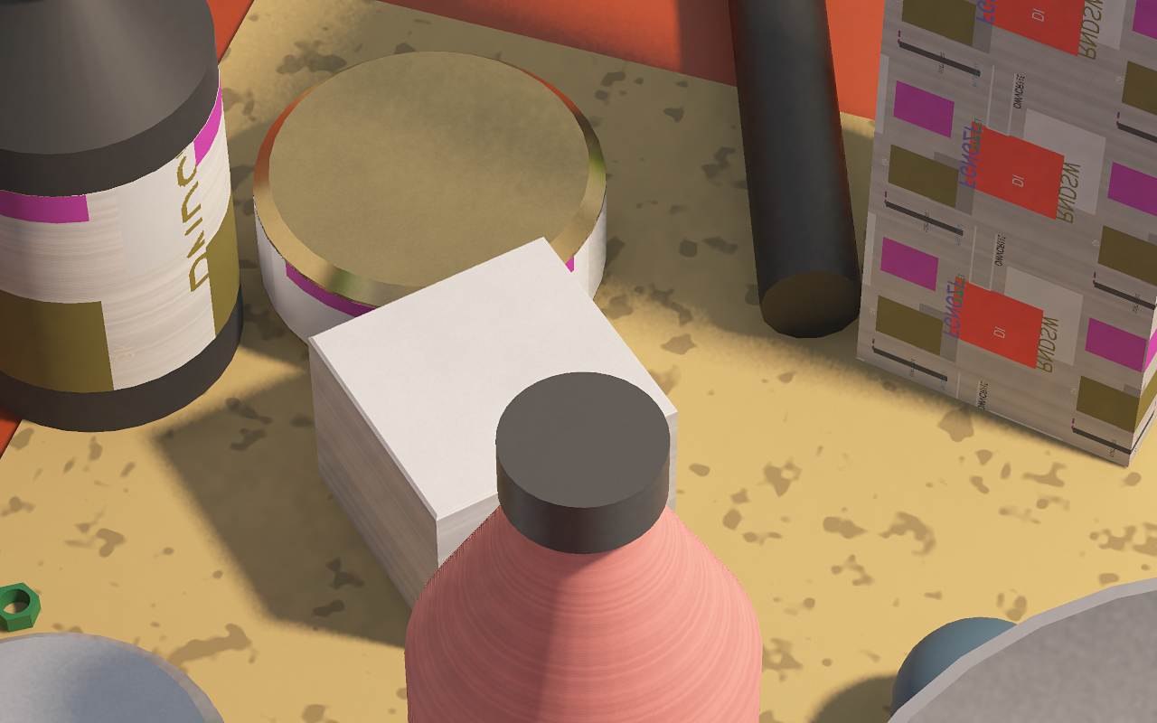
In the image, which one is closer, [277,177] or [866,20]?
[277,177]

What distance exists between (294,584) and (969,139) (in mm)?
186

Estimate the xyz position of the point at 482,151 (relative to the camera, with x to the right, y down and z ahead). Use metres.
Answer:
(-0.023, -0.051, 0.950)

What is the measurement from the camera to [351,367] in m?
0.89

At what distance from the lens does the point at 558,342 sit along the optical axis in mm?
890

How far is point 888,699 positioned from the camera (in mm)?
889

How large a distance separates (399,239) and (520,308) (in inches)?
1.92

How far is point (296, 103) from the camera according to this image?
0.96 meters

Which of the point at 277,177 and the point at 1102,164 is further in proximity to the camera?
the point at 277,177

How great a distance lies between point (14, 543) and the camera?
91.8cm

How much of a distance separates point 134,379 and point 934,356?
18.9cm

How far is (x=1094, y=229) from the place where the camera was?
878 millimetres

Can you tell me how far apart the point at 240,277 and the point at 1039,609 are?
0.21 meters

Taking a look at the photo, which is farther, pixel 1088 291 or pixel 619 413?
pixel 1088 291

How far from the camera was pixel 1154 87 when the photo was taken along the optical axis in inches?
32.97

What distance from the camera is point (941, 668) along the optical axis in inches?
33.43

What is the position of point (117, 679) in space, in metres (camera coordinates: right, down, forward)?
(-0.089, 0.061, 0.759)
